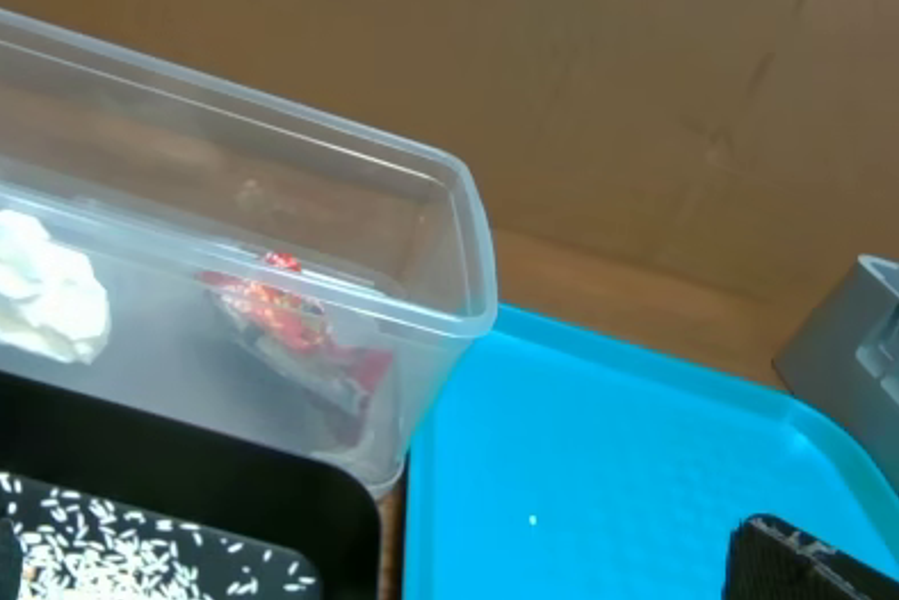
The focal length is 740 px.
[request] fingertips to the white tissue near (x=17, y=290), forward component along the gripper's pointing direction only? Give it in m. Leave out the unit.
[reply] 0.175
[request] How far laterally do the gripper fingers have to travel to be aligned with the white tissue near (x=17, y=290)? Give it in m.
[reply] left by 0.134
